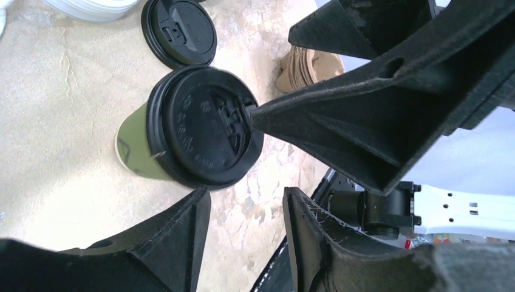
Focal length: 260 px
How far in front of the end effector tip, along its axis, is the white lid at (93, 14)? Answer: Around 6 in
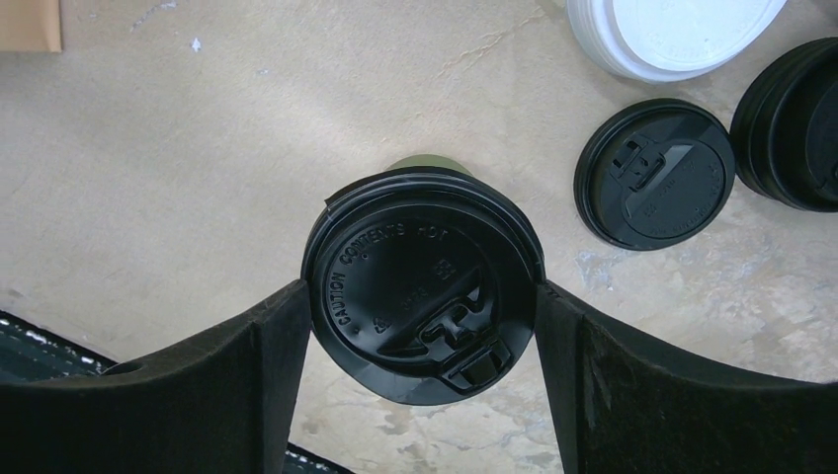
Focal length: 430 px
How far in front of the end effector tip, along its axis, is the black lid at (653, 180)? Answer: Around 4 in
